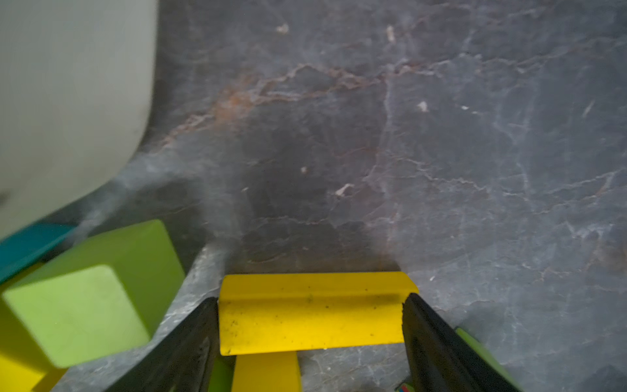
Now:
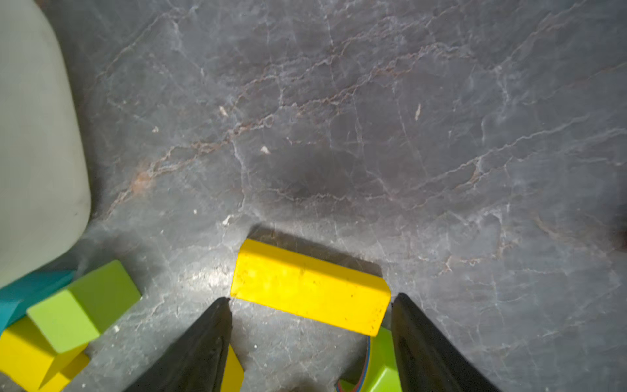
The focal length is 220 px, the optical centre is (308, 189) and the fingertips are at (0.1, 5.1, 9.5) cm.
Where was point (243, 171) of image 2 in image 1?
[387, 129]
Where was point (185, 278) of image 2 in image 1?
[260, 259]
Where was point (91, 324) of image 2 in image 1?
[139, 322]
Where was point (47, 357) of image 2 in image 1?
[33, 373]
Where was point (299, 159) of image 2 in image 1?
[457, 130]
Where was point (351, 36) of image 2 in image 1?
out of view
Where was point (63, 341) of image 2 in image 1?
[72, 348]
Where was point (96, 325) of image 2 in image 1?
[145, 324]
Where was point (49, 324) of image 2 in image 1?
[49, 319]
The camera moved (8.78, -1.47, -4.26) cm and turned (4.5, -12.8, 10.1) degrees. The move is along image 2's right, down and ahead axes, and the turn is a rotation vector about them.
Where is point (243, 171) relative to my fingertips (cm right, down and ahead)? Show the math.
Match in image 1: (387, 129)
Lens distortion: small
Corrected for the turn = (387, 129) rotated by (-4.5, 12.8, -10.1) degrees = (434, 123)
Parallax in x = 434 − 243 = 191 px
Pixels from centre = 434 − 308 = 126 px
Depth = (focal length × move right − pixels from centre × move ahead) ÷ parallax = (220 × 8.78 − 126 × (-4.26)) ÷ 191 = (1931.6 − (-536.76)) ÷ 191 = 2468.36 ÷ 191 = 12.9 cm
Right of the camera = (x − centre x) × depth ÷ focal length = (243 − 308) × 12.9 ÷ 220 = -3.8 cm
Down from the camera = (y − centre y) × depth ÷ focal length = (171 − 189) × 12.9 ÷ 220 = -1.1 cm
Offset = (right, down, depth) − fingertips = (-3.8, -1.1, 12.9) − (0.1, 5.1, 9.5) = (-3.9, -6.2, 3.4) cm
Between the fingers? no
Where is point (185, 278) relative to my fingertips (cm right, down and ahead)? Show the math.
Match in image 1: (260, 259)
Lens distortion: small
Corrected for the turn = (260, 259) rotated by (-4.5, 12.8, -10.1) degrees = (324, 280)
Parallax in x = 324 − 185 = 139 px
Pixels from centre = 324 − 308 = 16 px
Depth = (focal length × move right − pixels from centre × move ahead) ÷ parallax = (220 × 8.78 − 16 × (-4.26)) ÷ 139 = (1931.6 − (-68.16)) ÷ 139 = 1999.76 ÷ 139 = 14.4 cm
Right of the camera ≈ -8.0 cm
Down from the camera ≈ 5.4 cm
Offset = (right, down, depth) − fingertips = (-8.0, 5.4, 14.4) − (0.1, 5.1, 9.5) = (-8.1, 0.3, 4.9) cm
Between the fingers? no
